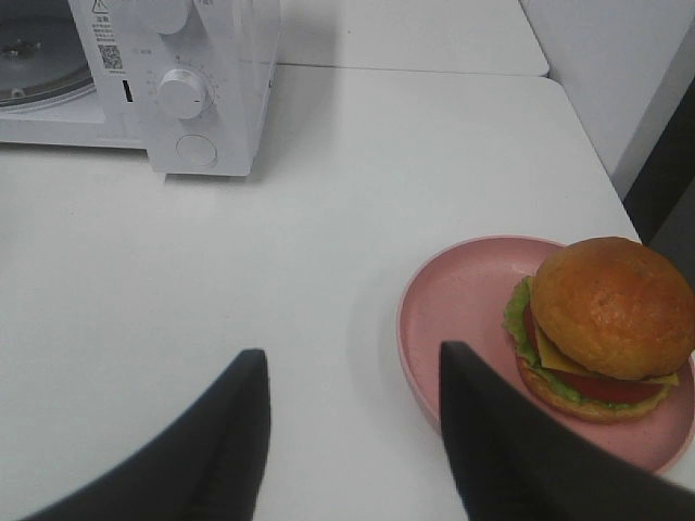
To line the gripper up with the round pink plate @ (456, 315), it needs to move 9.0 cm to the right.
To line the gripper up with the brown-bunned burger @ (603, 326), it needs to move 15.3 cm to the right.
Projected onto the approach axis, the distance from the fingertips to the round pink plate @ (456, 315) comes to 27.2 cm.
